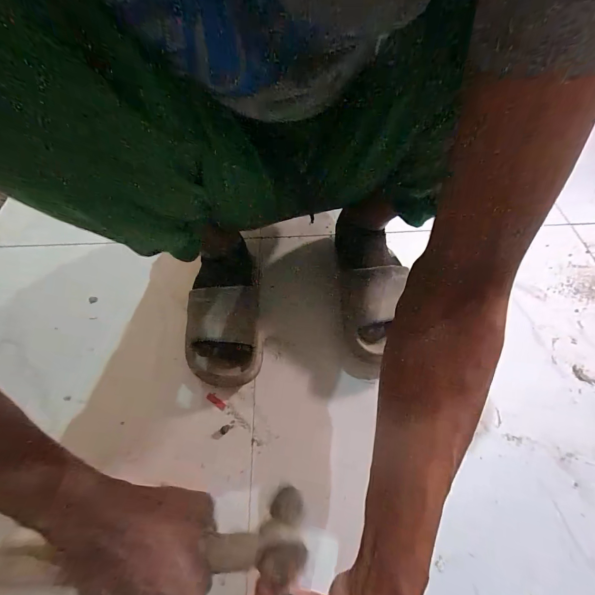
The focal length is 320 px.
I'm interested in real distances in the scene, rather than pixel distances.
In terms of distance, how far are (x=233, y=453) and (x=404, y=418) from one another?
0.835ft

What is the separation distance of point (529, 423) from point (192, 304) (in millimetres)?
520

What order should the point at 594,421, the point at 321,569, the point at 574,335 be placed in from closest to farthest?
the point at 321,569 → the point at 594,421 → the point at 574,335

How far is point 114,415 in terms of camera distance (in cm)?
43.6

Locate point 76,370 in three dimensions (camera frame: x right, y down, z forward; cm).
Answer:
(-37.4, 12.6, 50.3)

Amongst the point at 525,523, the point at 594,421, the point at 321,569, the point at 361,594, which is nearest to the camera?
the point at 361,594

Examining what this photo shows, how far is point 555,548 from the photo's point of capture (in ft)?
1.209

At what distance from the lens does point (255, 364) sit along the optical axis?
473mm

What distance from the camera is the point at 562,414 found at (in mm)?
458

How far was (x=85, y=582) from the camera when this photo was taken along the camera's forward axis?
8.51 inches

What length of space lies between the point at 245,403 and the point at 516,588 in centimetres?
37.8

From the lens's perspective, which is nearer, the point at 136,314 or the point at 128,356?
the point at 128,356

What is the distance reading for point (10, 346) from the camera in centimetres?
49.0

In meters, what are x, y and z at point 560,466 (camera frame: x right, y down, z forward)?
(0.337, 0.224, 0.417)

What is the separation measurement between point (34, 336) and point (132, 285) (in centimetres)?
18.0

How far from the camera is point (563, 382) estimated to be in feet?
1.595

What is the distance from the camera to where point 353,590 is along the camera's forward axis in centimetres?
23.1

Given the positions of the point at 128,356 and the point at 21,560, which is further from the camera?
the point at 128,356

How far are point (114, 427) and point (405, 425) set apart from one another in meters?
0.397

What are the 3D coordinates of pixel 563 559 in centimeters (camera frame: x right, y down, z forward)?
(30.5, 30.6, 36.3)

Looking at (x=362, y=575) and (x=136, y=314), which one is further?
(x=136, y=314)

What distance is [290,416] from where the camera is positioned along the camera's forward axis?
448mm

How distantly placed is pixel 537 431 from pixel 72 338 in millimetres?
737
